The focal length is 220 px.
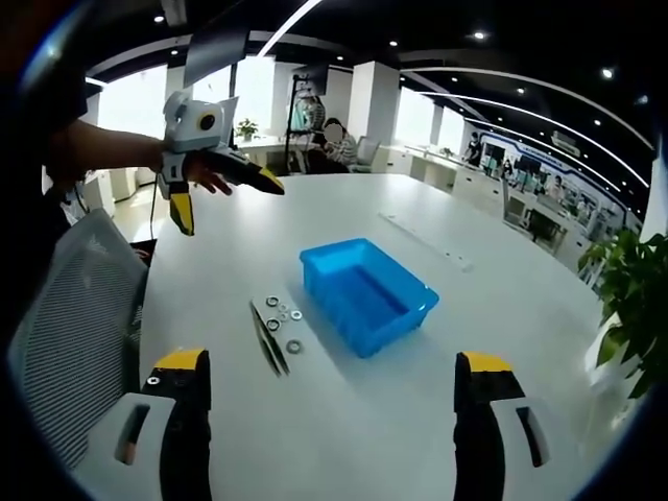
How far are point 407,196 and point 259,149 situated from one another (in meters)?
1.814

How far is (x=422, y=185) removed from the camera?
1.051m

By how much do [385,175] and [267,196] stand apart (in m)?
0.718

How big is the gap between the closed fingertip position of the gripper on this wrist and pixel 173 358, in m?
0.097

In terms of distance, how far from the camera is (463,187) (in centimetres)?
219.9

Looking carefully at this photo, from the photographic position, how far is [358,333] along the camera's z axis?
0.222m

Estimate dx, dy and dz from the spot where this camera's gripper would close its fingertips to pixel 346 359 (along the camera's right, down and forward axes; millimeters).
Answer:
(8, 57, 106)

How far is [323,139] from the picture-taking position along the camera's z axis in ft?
7.744

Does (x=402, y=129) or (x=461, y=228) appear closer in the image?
(x=461, y=228)

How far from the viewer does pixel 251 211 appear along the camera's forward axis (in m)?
0.542

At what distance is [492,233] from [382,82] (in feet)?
14.100

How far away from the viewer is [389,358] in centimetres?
23.6

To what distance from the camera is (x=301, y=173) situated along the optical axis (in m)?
2.426

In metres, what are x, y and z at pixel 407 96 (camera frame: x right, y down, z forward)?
(1.623, -3.567, 3.827)

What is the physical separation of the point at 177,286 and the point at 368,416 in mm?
324

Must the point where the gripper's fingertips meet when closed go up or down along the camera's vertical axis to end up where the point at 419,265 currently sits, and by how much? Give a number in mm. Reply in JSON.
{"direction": "up", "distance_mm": 41}

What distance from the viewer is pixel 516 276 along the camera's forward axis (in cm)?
41.7

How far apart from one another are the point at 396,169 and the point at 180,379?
12.359 feet

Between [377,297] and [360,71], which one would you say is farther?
[360,71]

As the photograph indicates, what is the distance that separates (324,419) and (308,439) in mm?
27

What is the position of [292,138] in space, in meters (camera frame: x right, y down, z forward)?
(-0.446, -1.225, 2.054)

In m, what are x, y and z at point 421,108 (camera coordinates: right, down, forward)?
(2.050, -3.520, 4.129)

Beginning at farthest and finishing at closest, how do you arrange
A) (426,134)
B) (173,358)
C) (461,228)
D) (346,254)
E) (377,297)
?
(426,134) → (461,228) → (346,254) → (377,297) → (173,358)

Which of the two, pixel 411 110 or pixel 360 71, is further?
pixel 411 110

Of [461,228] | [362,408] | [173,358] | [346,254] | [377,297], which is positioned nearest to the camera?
[173,358]

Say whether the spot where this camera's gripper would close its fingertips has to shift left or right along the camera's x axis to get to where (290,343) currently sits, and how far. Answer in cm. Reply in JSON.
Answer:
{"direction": "left", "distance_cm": 5.6}

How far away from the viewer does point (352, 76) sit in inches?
137.37
